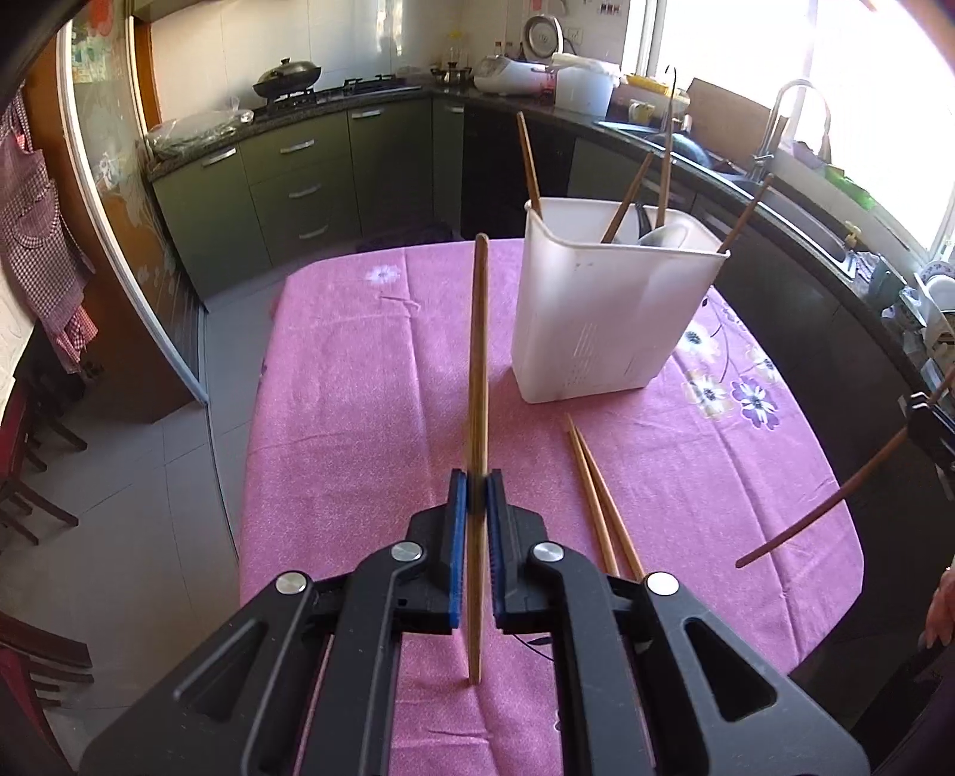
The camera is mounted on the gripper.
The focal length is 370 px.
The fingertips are 125 millimetres off the table.
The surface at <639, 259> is 148 millimetres above the table.
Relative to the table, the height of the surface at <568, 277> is 133 millimetres.
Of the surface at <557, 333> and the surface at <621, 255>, the surface at <557, 333> is lower.
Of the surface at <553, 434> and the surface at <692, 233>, the surface at <553, 434> is lower.
